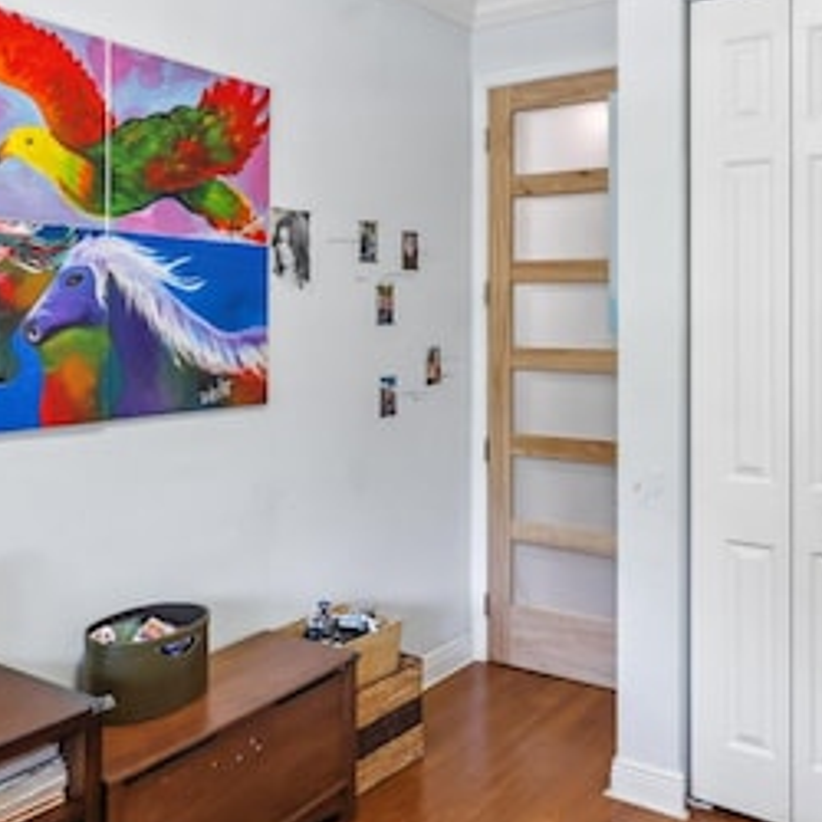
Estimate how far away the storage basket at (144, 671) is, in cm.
222.7
